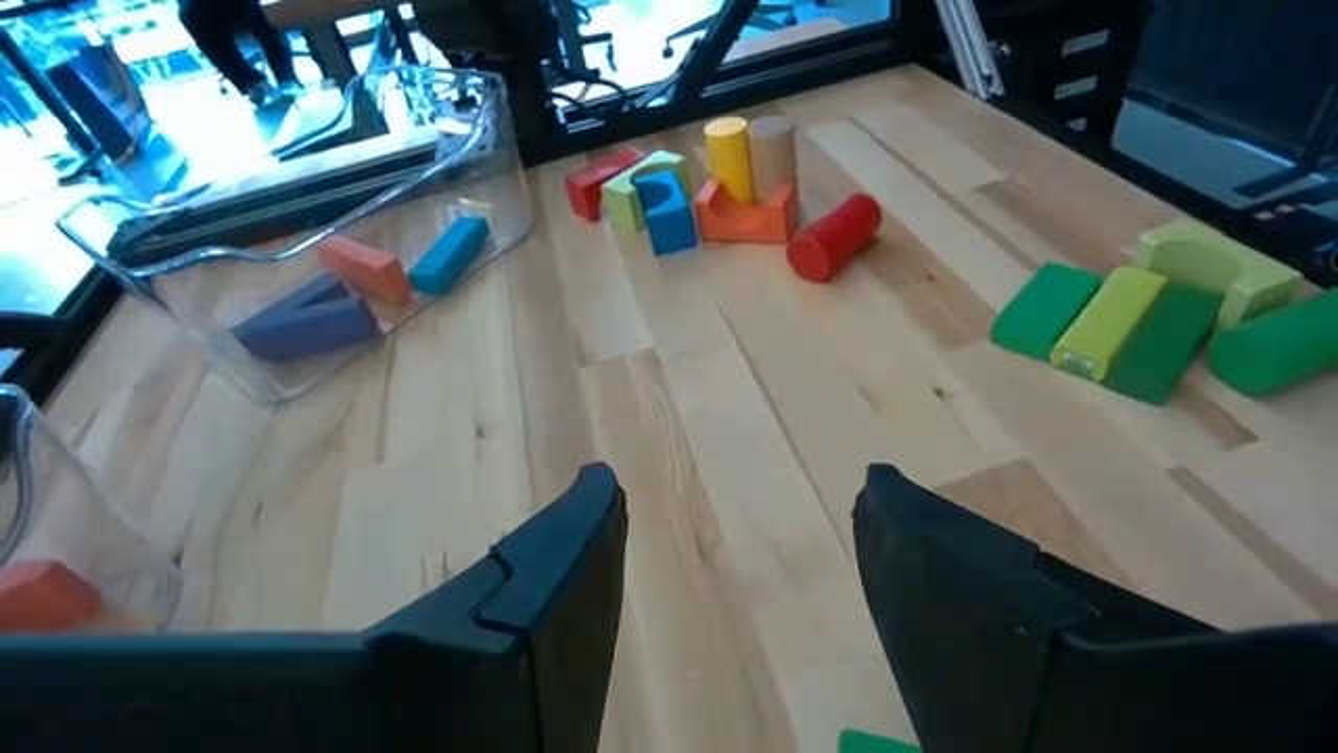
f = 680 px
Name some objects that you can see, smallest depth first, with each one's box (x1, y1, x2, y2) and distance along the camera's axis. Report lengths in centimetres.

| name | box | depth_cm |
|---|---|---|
| green block | [1208, 289, 1338, 395] | 27.6 |
| green block | [1104, 282, 1223, 406] | 29.7 |
| green block | [1135, 220, 1302, 328] | 29.8 |
| orange block | [0, 561, 102, 632] | 29.8 |
| yellow block | [1049, 266, 1167, 383] | 31.2 |
| clear plastic container | [0, 385, 182, 632] | 32.0 |
| green block | [989, 264, 1102, 360] | 33.3 |
| red cylinder block | [786, 195, 882, 282] | 38.7 |
| blue block | [232, 284, 380, 362] | 42.2 |
| wooden cylinder block | [748, 117, 797, 201] | 42.8 |
| yellow block | [705, 117, 755, 205] | 43.9 |
| blue block | [633, 172, 698, 255] | 43.9 |
| orange block | [318, 236, 412, 305] | 43.9 |
| purple block | [240, 274, 351, 326] | 44.0 |
| orange block | [694, 180, 797, 245] | 44.5 |
| green block | [602, 151, 692, 232] | 47.9 |
| blue block | [408, 215, 489, 295] | 48.2 |
| red block | [564, 146, 646, 222] | 49.4 |

